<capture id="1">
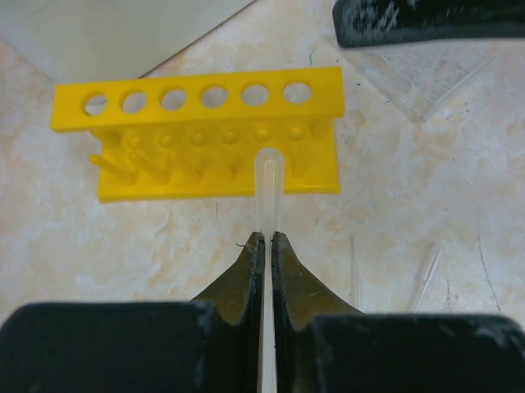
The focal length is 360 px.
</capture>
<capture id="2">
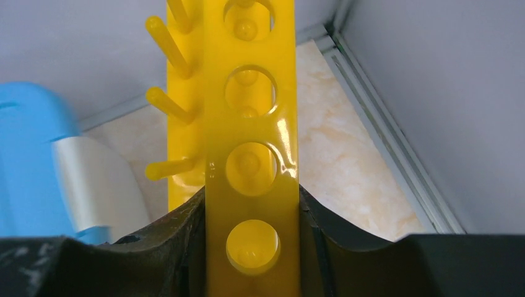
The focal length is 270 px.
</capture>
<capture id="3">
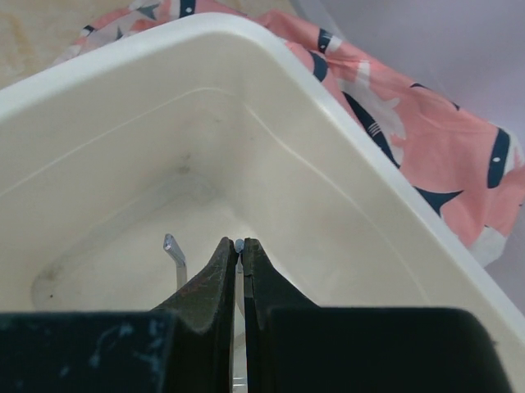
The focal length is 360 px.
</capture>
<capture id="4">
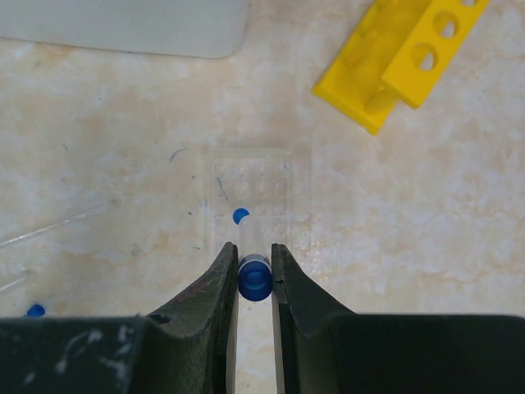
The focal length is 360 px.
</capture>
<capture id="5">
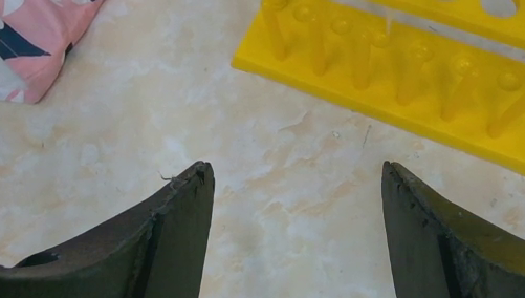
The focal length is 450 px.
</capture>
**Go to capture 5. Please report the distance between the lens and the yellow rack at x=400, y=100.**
31.2 cm.

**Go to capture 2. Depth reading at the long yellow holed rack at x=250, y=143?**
11.0 cm.

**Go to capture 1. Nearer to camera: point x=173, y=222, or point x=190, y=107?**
Point x=190, y=107.

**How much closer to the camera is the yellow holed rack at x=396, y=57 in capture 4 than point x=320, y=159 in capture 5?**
5.6 cm.

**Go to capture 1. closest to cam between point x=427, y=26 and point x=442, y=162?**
Point x=427, y=26.

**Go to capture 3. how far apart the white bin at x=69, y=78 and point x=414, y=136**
29.6 cm.

